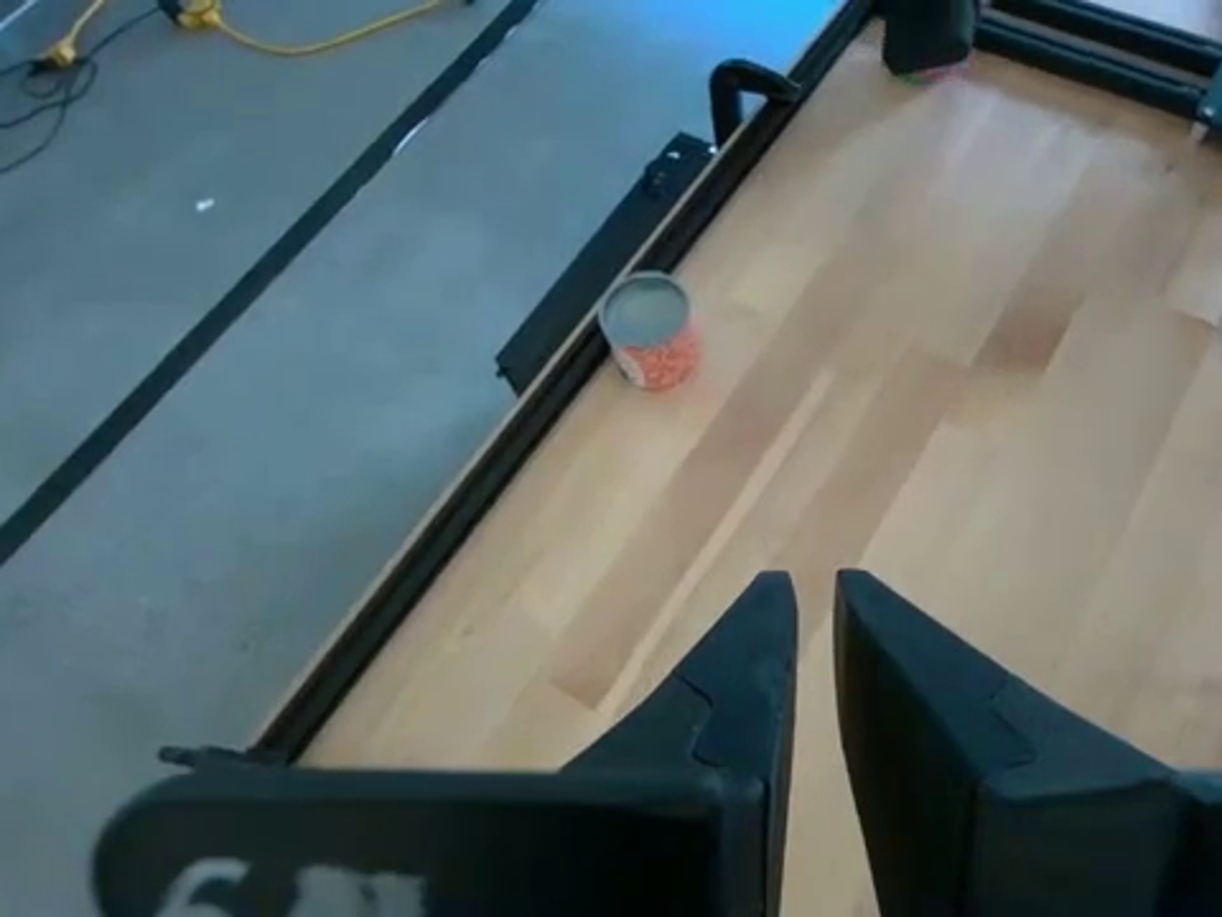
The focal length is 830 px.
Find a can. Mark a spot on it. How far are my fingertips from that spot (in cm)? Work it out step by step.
Where the fingertips would meet: pixel (806, 610), depth ≈ 11.0 cm
Can: pixel (647, 322), depth ≈ 57.9 cm
Forward = object depth - fingertip depth = 57.9 - 11.0 = 46.9 cm
Right of the fingertips ≈ -6.8 cm
Down from the fingertips ≈ -12.0 cm
Straight-line distance = √(forward² + right² + down²) = √(46.9² + (-6.8)² + (-12.0)²) = 48.9 cm
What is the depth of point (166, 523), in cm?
152.7
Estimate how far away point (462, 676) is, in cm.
53.5
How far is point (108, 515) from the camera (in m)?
1.543
